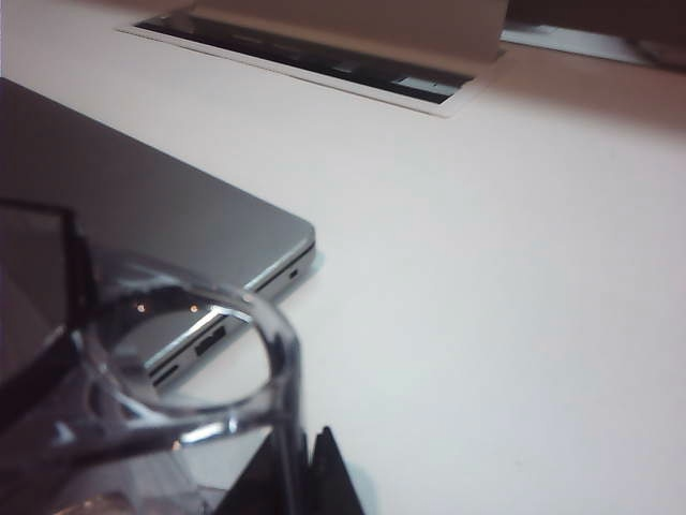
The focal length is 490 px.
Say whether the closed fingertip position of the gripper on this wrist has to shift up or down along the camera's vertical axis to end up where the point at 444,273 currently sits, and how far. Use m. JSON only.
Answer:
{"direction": "up", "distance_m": 0.030}

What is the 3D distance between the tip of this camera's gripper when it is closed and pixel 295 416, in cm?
7.4

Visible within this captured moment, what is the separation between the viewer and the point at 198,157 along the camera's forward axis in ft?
1.006

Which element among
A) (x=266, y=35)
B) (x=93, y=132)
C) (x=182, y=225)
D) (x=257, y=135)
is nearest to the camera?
(x=182, y=225)

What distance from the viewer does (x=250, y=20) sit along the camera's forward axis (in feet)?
1.711

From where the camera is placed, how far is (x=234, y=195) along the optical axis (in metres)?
0.235

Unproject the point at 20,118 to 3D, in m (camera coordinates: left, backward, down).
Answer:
(0.210, -0.312, -0.088)

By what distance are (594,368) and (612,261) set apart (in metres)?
0.063

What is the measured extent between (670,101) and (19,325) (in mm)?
393

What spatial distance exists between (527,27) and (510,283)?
293mm

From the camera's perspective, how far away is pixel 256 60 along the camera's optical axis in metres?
0.428

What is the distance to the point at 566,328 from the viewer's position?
19.1cm

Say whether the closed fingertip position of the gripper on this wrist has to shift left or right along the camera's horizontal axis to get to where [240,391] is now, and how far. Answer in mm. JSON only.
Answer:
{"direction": "left", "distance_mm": 30}

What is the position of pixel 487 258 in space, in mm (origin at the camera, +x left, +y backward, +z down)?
(-63, -223, 1)

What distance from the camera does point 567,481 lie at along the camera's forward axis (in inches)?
5.81

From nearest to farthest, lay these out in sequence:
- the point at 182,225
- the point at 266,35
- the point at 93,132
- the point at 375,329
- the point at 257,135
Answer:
the point at 375,329, the point at 182,225, the point at 93,132, the point at 257,135, the point at 266,35

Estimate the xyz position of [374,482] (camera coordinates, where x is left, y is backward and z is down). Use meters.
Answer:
(-0.008, -0.150, 0.069)

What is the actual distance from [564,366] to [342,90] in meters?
0.269

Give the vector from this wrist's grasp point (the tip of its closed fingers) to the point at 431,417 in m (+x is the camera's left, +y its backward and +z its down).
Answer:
(-0.037, -0.069, 0.017)

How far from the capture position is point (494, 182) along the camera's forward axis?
268 mm

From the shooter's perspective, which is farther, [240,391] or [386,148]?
[386,148]

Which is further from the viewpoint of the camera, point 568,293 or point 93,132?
point 93,132

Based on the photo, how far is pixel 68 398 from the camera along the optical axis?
16.2 cm

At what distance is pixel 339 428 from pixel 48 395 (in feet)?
0.319

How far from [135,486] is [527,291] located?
0.530 ft

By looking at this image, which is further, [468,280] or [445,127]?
[445,127]

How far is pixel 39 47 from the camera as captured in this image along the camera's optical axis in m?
0.489
